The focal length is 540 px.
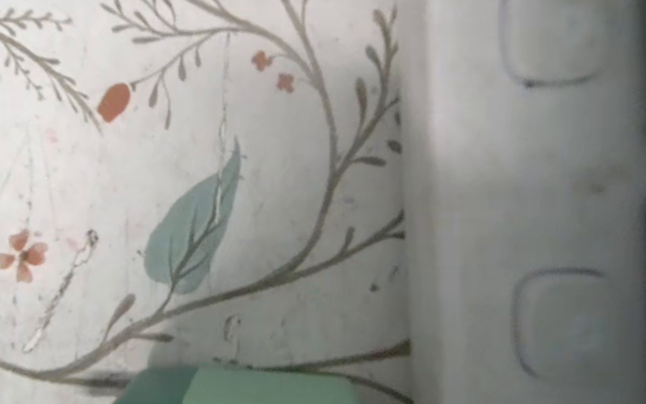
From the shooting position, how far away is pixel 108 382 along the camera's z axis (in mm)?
114

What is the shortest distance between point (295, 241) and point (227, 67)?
0.123 ft

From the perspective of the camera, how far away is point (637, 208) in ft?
0.280

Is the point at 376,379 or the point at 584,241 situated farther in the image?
the point at 376,379

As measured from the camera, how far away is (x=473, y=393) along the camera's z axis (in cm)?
8.7

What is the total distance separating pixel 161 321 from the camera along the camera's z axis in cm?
11.4

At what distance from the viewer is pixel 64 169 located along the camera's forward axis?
0.370 feet

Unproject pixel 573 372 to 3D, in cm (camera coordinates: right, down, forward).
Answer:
(3.6, 2.4, 8.6)

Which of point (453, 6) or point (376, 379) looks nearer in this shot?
point (453, 6)

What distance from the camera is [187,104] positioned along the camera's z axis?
114 mm

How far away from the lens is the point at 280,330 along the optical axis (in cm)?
11.5

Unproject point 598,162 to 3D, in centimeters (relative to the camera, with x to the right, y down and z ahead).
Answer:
(4.0, -0.5, 8.6)

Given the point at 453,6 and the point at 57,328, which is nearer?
the point at 453,6

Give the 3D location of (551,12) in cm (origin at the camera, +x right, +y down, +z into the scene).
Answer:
(3.3, -2.7, 8.6)

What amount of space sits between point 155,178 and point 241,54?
0.031m

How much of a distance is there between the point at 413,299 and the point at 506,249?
0.033 m

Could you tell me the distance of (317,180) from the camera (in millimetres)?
115

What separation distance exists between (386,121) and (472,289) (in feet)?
0.138

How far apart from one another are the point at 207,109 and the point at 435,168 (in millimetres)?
52

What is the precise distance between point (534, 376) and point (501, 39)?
4.8 centimetres

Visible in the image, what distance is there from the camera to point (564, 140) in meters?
0.086
